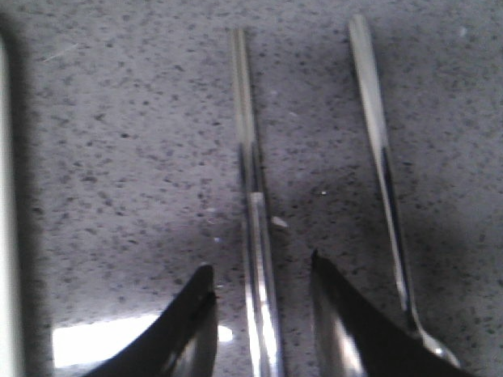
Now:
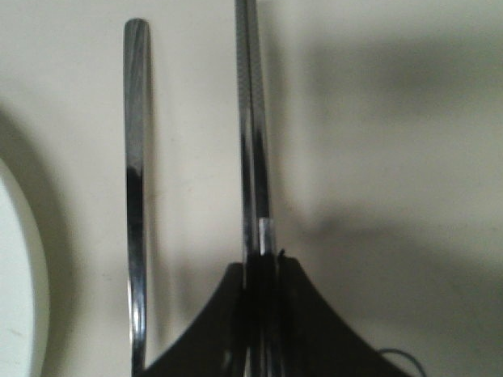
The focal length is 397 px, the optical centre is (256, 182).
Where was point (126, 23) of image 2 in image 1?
out of view
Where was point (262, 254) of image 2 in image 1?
moved
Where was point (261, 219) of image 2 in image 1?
moved
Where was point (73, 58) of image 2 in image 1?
out of view
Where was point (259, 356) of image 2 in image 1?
moved
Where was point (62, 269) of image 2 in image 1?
out of view
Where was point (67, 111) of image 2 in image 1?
out of view
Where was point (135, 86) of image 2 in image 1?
out of view
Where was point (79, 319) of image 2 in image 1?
out of view
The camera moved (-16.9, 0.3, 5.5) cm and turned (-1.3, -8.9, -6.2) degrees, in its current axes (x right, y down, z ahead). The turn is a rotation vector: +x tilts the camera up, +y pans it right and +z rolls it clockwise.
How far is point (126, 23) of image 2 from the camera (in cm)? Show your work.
Match in image 1: out of view, so can't triangulate
Estimated depth ≈ 15.7 cm
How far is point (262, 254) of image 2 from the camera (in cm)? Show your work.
Match in image 1: it moved, so can't triangulate
Estimated depth ≈ 11.7 cm
